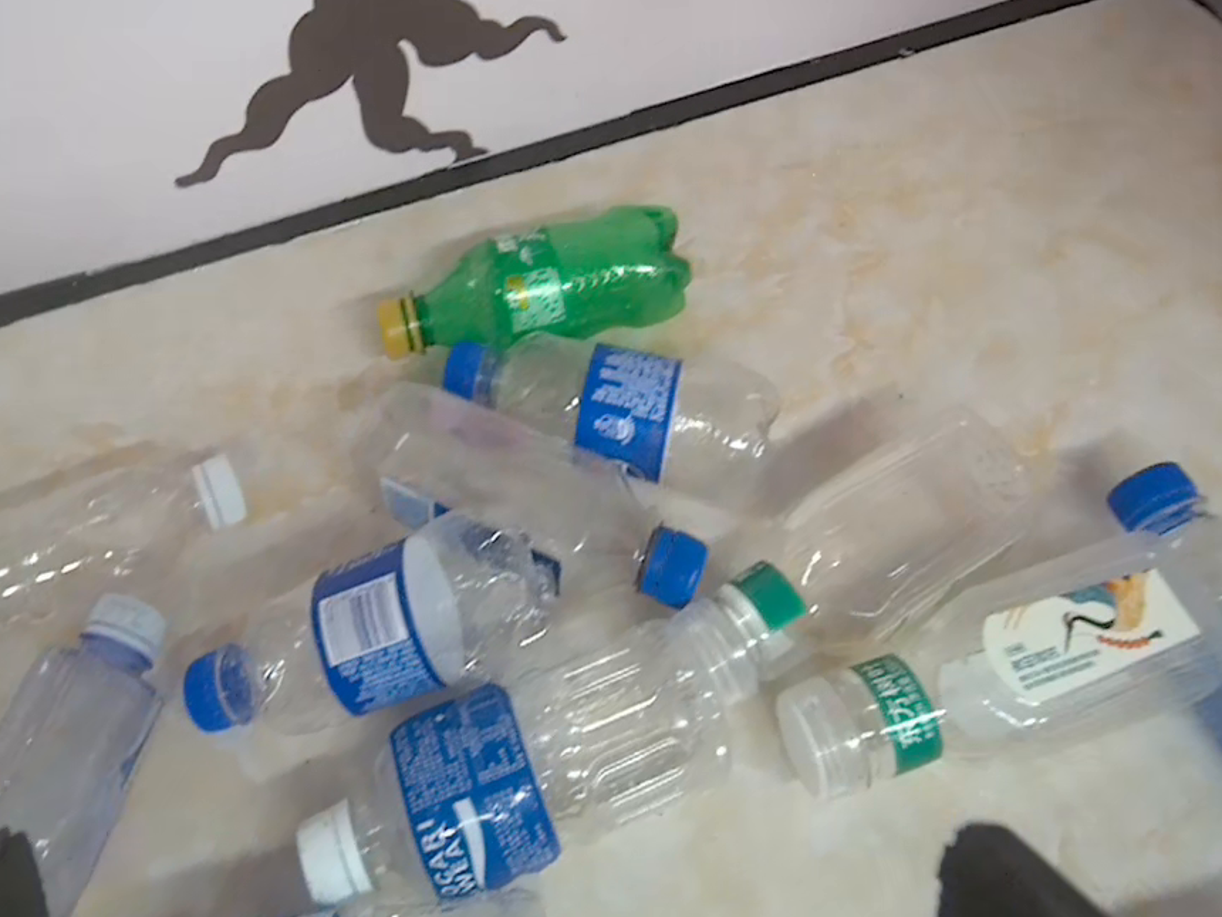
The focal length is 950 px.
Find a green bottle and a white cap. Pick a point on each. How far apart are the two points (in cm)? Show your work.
Green bottle: pixel (573, 277), depth ≈ 47.8 cm
White cap: pixel (327, 840), depth ≈ 34.7 cm
Offset across the image ≈ 22.5 cm
Depth offset = 47.8 - 34.7 = 13.1 cm
Straight-line distance = sqrt(offset across the image^2 + depth offset^2) = sqrt(22.5^2 + 13.1^2) = 26.0 cm
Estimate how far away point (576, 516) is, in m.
0.411
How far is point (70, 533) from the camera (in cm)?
47.3
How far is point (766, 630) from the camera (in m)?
0.381
